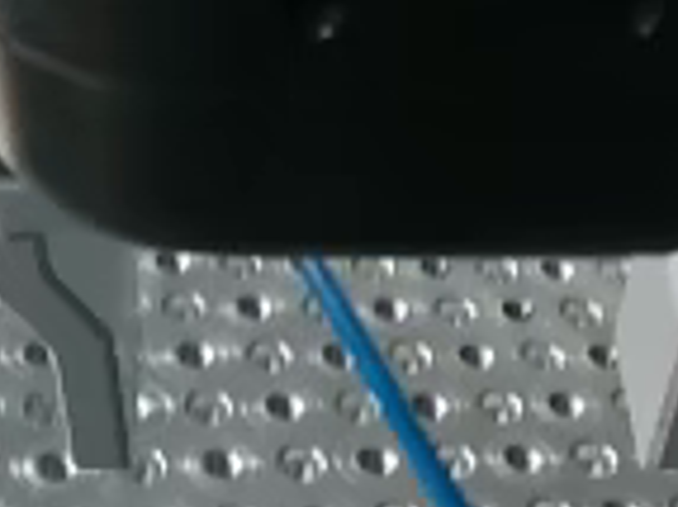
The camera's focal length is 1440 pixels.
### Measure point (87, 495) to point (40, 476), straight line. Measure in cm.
0.9 cm

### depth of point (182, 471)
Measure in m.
0.240 m

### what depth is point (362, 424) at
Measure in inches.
10.2 in

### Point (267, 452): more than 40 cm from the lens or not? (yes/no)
no

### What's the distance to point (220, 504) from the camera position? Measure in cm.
23.6 cm

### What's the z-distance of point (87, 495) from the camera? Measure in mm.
231 mm

